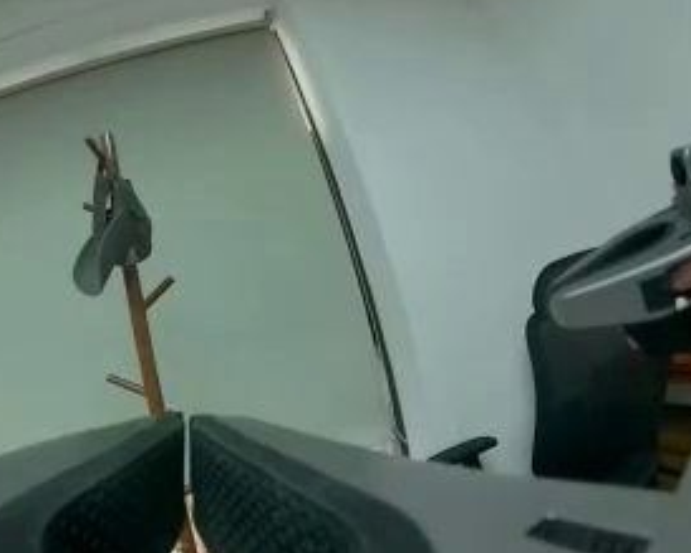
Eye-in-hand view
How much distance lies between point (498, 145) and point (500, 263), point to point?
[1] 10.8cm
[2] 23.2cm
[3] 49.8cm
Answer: [3] 49.8cm
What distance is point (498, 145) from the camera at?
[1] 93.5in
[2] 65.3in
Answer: [2] 65.3in
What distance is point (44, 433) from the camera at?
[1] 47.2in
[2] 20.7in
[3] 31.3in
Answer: [1] 47.2in
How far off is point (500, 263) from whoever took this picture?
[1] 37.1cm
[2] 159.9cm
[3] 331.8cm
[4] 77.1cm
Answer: [2] 159.9cm
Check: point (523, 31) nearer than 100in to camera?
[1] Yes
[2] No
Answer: [1] Yes
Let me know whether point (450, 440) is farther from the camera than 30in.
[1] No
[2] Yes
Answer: [2] Yes
